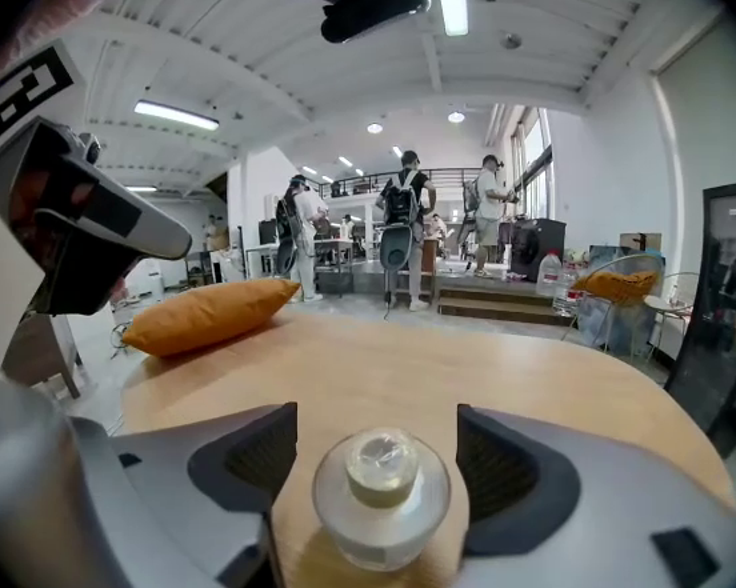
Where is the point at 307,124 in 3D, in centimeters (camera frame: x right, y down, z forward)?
(-87.2, -238.2, 233.0)

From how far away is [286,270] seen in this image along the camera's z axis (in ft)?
7.228

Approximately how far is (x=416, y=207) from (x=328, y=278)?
1.536 m

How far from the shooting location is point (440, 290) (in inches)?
80.70

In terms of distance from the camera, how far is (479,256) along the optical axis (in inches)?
89.79

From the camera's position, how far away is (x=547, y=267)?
1.659 m

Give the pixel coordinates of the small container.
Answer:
[383, 492]

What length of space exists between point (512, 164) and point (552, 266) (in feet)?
16.894

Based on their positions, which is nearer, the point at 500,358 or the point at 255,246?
the point at 500,358

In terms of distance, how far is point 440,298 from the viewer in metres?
1.985

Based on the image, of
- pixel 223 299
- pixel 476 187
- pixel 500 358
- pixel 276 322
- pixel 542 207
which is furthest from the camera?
pixel 542 207

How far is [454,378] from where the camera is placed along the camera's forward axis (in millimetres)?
232

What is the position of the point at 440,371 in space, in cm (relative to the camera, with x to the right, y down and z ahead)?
(9.8, 10.5, 25.0)

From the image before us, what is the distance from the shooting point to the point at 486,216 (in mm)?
2075

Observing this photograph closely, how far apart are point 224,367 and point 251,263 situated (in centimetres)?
355.4

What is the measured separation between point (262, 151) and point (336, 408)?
4.085 meters

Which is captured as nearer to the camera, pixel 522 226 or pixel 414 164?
pixel 414 164

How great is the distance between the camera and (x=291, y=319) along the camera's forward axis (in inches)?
19.01
